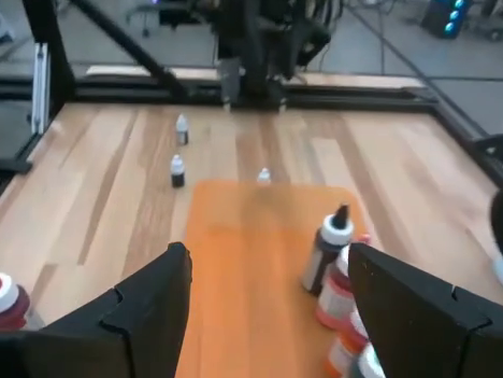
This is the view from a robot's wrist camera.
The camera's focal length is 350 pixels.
Query: Seen through the back of a slide of this image, which side holds the bottle at pixel (5, 313), right or left?
Result: Right
Query: If the bottle at pixel (5, 313) were exchanged with the white cap at pixel (371, 369), would the bottle at pixel (5, 313) have to travel leftward in the camera's view?
Result: No
